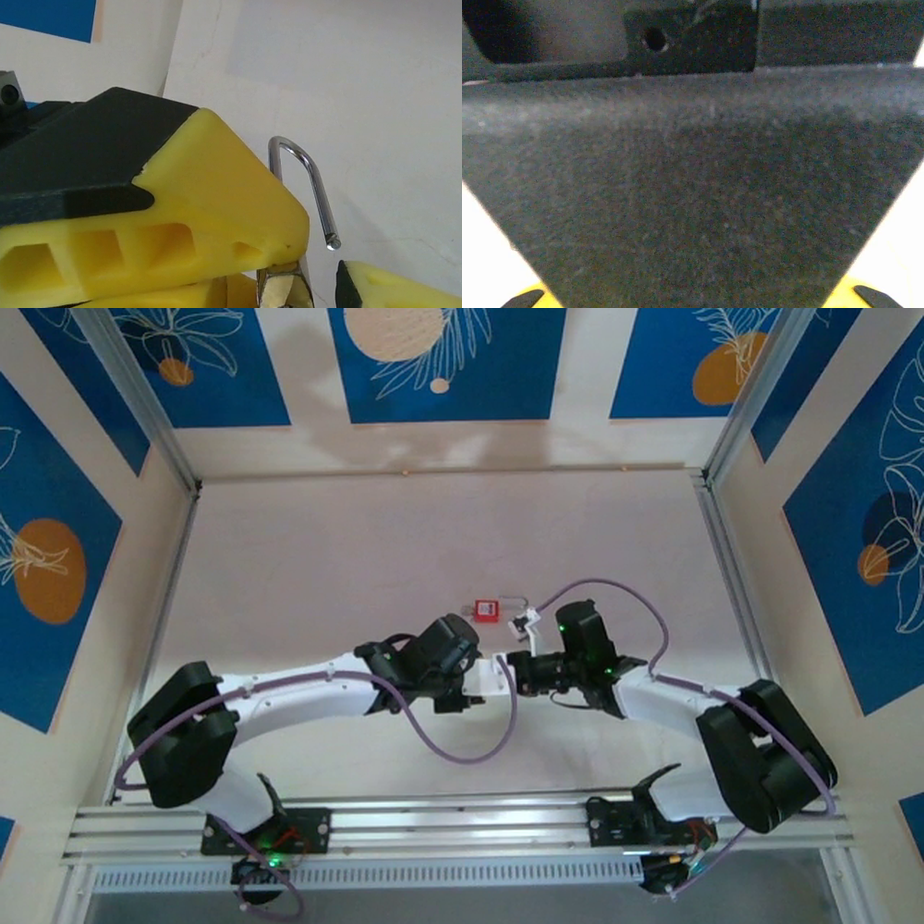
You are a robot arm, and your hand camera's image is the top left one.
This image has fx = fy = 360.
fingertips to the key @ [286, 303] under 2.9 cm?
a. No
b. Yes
b. Yes
